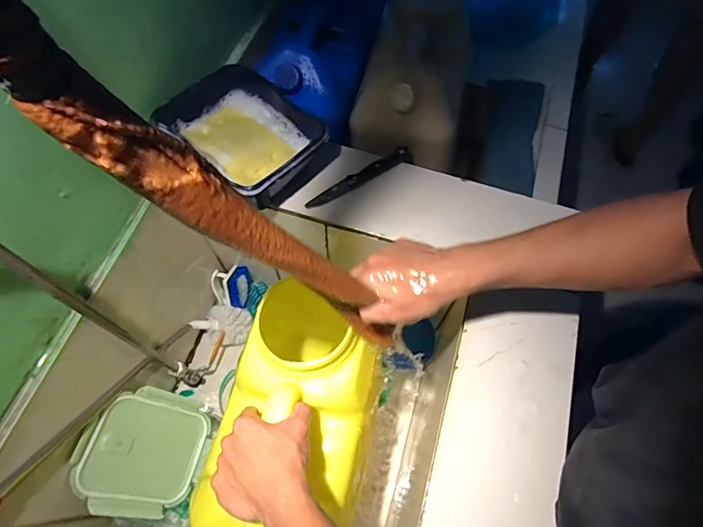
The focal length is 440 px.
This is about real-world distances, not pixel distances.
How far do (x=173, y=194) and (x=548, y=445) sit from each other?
19.01 inches

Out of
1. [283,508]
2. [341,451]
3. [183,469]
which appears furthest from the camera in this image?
[183,469]

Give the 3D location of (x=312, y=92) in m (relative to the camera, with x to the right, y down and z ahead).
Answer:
(-0.061, -0.266, 0.687)

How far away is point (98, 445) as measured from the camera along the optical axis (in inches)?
25.79

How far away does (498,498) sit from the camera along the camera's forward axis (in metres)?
0.475

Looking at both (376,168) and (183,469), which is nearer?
(376,168)

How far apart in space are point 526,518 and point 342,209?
434mm

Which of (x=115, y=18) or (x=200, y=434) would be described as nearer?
(x=115, y=18)

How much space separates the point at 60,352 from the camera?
0.557m

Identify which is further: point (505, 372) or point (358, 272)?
point (505, 372)

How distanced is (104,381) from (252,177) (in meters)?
0.357

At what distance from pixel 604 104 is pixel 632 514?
1.812 meters

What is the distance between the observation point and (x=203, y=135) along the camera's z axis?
0.639m

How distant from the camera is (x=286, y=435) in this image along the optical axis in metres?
0.430

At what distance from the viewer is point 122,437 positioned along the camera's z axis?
27.07 inches

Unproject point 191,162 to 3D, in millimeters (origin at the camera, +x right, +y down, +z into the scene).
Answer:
(-86, -54, 240)

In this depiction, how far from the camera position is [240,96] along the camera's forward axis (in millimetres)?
658

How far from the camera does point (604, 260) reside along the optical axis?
38.6cm

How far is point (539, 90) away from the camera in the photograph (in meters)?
0.980

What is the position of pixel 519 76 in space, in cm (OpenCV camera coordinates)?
(37.2, -41.3, 96.8)

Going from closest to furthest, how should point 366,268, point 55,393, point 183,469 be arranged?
1. point 366,268
2. point 55,393
3. point 183,469

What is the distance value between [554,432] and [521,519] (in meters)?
0.102

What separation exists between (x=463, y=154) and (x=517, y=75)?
20.6 centimetres
